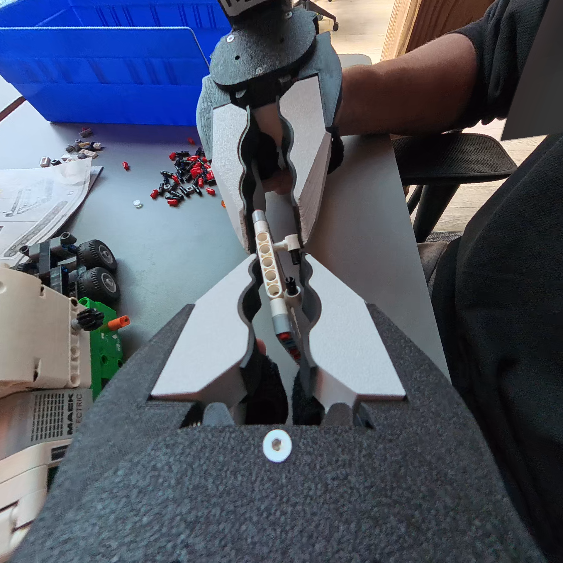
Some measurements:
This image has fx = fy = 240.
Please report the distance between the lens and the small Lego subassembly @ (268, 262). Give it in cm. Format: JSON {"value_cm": 12.0}
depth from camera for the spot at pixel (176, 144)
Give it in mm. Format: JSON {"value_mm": 318}
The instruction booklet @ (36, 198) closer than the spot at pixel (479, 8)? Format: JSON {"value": true}
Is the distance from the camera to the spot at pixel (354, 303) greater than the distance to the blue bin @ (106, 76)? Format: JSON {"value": false}
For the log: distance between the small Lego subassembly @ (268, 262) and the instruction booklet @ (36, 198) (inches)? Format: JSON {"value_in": 12.8}
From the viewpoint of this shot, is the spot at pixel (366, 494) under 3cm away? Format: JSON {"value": false}
